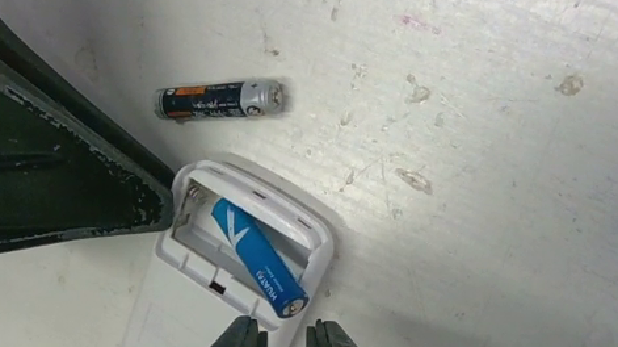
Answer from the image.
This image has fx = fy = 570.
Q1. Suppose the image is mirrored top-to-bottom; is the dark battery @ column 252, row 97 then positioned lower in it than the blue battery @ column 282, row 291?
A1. yes

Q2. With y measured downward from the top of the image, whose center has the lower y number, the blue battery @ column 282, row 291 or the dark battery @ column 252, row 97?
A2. the dark battery

